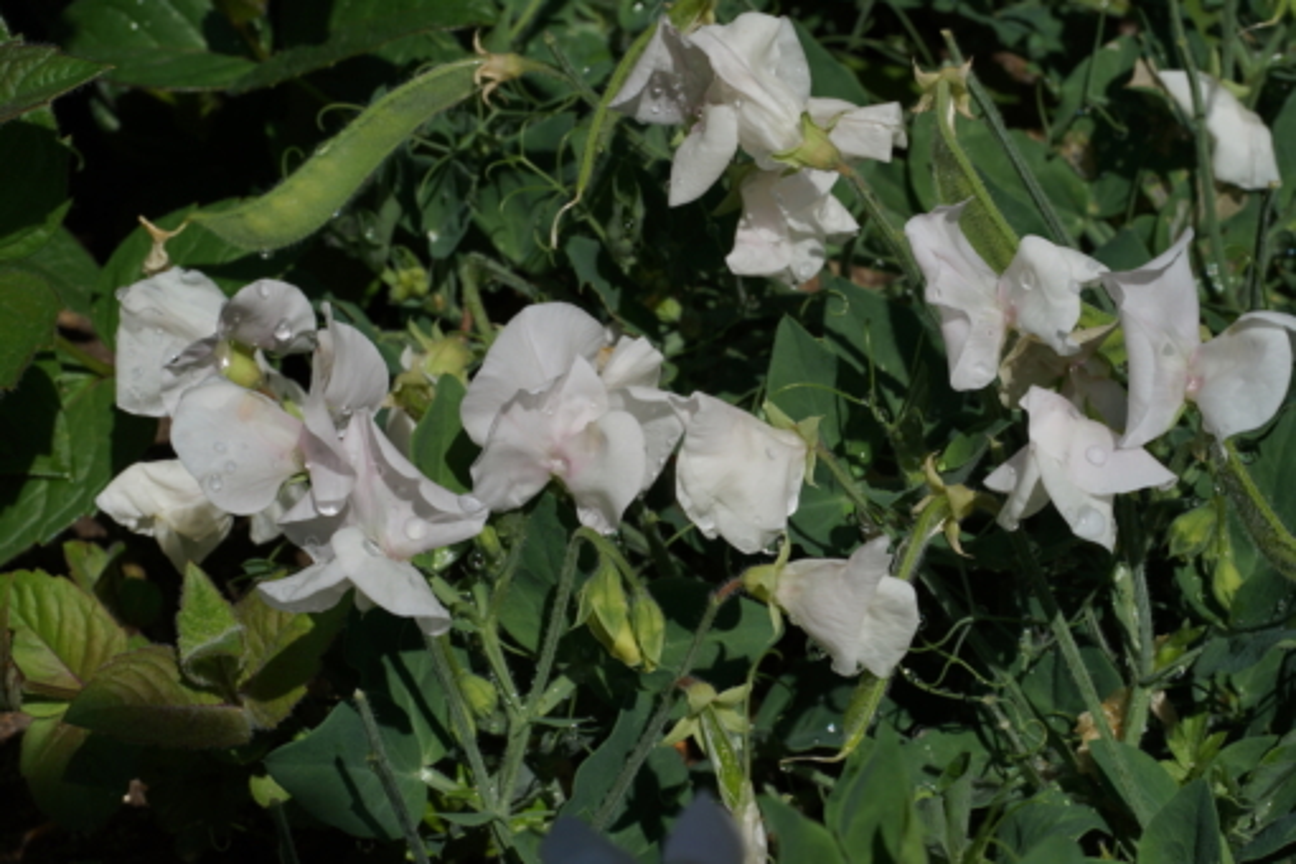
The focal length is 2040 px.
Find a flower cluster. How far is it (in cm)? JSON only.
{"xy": [761, 125], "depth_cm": 35.5}
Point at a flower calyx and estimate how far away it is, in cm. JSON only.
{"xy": [954, 504], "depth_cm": 32.9}
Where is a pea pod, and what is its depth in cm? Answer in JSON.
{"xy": [341, 163], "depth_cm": 38.5}
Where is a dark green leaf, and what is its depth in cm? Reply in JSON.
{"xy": [156, 705], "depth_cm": 36.5}
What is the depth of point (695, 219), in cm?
42.9
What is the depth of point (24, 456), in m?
0.430
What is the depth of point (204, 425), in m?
0.320
